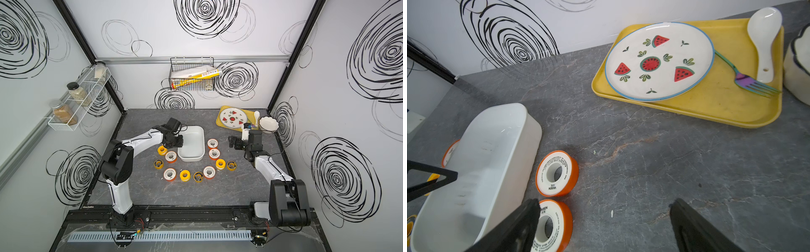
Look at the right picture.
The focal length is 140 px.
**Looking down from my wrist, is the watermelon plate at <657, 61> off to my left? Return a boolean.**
false

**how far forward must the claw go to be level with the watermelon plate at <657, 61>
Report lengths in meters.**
0.256 m forward.

